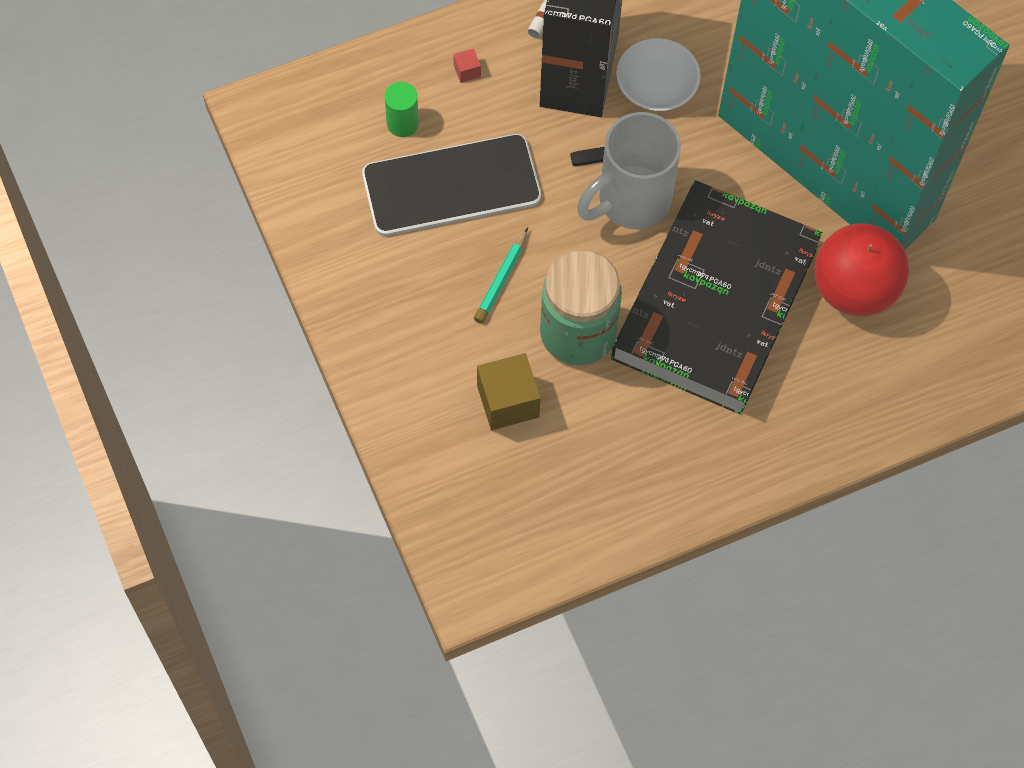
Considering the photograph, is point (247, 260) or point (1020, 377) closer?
point (1020, 377)

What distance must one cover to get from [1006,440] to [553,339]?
1220mm

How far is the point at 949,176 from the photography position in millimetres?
1857

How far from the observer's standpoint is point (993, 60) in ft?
5.475

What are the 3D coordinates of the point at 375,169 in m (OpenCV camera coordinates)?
(-0.127, -0.199, 1.954)

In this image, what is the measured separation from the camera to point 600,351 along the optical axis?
6.124 ft

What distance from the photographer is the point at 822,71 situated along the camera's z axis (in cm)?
179.3

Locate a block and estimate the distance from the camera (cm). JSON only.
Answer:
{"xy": [508, 391], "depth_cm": 182.8}

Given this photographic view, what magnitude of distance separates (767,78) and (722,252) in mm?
160

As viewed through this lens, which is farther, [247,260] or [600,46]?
[247,260]

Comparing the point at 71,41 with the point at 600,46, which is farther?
the point at 71,41

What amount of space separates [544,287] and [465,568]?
25.2 cm

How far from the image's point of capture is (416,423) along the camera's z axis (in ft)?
6.114

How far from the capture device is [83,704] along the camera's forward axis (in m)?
2.724

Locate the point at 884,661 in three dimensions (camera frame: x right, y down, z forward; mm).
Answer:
(488, 364, 2759)

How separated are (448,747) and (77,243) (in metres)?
0.899

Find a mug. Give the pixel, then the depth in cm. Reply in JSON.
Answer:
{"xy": [637, 155], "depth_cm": 194.6}

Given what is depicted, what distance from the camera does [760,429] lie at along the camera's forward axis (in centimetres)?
186.5

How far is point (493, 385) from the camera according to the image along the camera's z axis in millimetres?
1830
